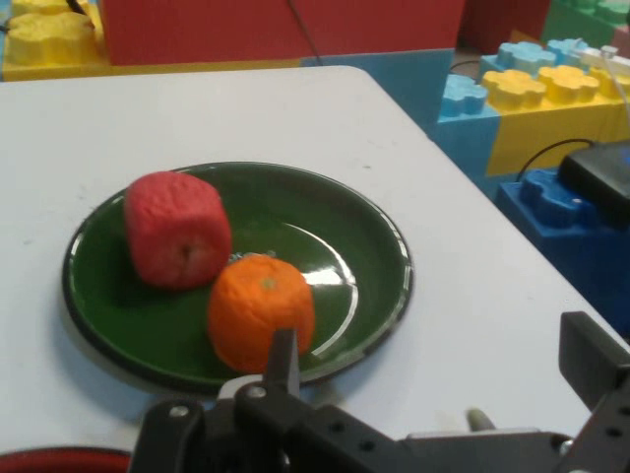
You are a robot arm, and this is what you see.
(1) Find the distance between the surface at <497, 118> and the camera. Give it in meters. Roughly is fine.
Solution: 1.24
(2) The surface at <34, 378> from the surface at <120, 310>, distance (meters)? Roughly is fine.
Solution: 0.06
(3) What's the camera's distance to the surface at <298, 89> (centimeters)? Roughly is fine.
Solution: 68
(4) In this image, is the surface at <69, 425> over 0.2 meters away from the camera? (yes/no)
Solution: yes
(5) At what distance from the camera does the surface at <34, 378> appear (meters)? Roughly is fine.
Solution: 0.34
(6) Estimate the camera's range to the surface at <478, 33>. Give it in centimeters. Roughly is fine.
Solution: 252
